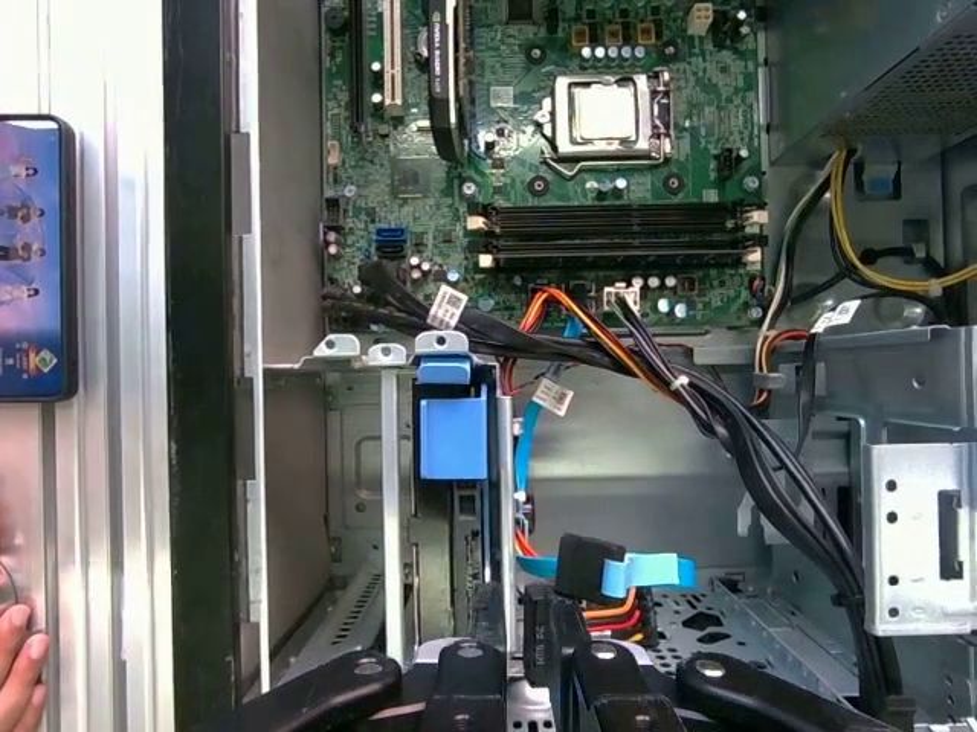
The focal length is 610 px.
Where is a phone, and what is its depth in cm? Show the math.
Position in the image: (38, 301)
Endpoints: (38, 115), (38, 400)
Span in pixels = 400 - 115 = 285 px
Actual span ≈ 16.5 cm
Distance from the camera = focal length × actual span / span in pixels = 610 × 16.5 / 285 = 35.3 cm
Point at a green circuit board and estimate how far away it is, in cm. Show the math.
Position in the image: (388, 179)
Endpoints: (325, 163), (760, 163)
Span in pixels = 760 - 325 = 435 px
Actual span ≈ 24.2 cm
Distance from the camera = focal length × actual span / span in pixels = 610 × 24.2 / 435 = 33.9 cm
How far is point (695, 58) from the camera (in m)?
0.334
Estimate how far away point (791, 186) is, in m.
0.343
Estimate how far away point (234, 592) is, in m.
0.180
